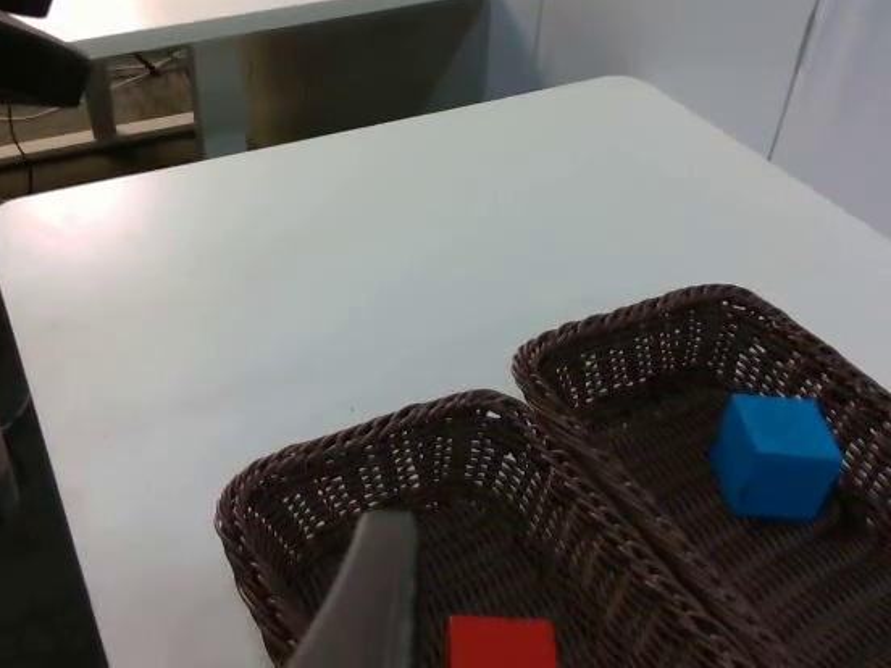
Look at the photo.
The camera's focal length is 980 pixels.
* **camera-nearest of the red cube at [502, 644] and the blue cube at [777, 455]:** red cube
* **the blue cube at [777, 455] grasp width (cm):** 7.3
